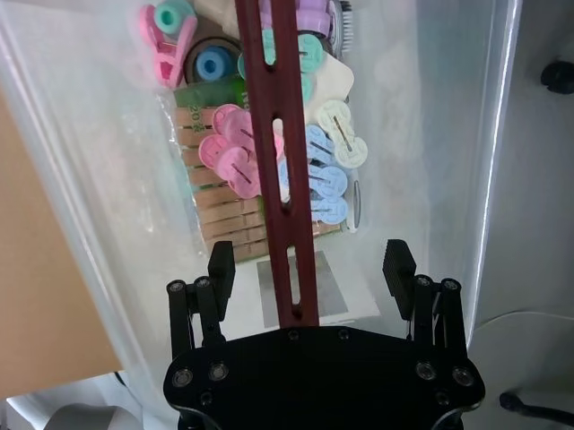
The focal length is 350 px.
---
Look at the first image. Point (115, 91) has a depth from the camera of 27.3 centimeters.
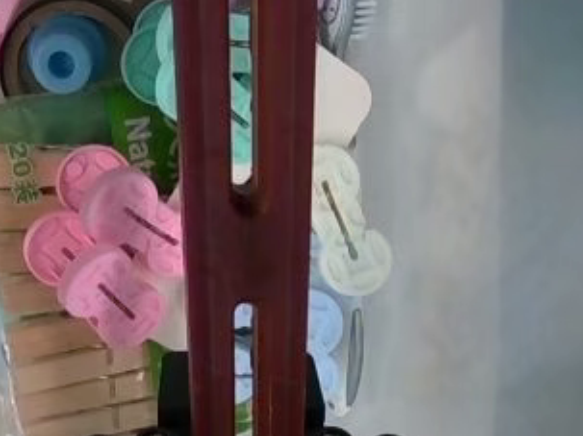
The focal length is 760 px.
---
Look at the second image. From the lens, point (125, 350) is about 25.7 centimeters away.
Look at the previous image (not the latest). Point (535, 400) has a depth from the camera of 139.6 centimeters.
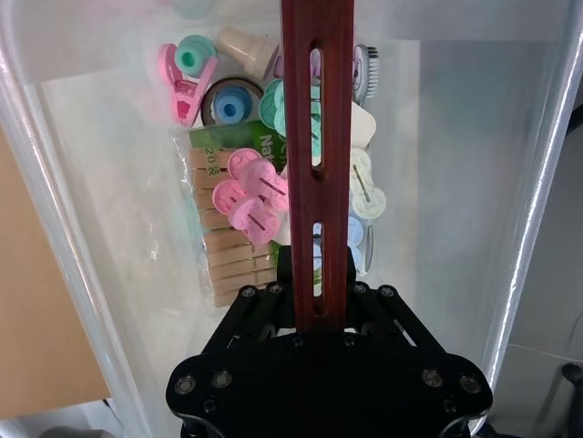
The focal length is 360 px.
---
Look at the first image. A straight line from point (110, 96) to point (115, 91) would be 0.5 centimeters long.
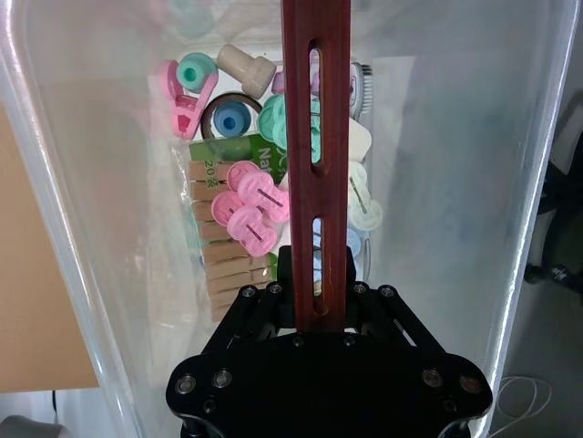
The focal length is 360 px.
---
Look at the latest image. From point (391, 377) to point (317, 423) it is 2.8 centimeters.
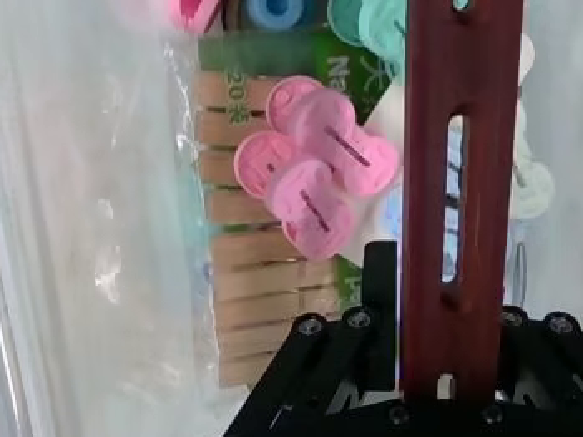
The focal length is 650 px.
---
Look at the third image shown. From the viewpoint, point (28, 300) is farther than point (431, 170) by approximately 7.3 centimeters.
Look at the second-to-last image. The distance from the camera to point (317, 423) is 9.8 centimeters.
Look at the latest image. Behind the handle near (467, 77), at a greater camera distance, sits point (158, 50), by 15.3 centimeters.
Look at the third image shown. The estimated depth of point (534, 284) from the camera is 110.6 centimeters.
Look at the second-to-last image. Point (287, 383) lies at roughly 10.8 centimeters from the camera.
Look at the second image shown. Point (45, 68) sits 23.7 centimeters from the camera.
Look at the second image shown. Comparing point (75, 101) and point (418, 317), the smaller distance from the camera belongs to point (75, 101).
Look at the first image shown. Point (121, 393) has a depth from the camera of 61.3 centimeters.
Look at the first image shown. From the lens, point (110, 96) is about 27.4 centimeters away.
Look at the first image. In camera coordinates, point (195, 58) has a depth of 25.0 centimeters.
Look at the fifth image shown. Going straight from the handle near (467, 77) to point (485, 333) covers 5.5 centimeters.
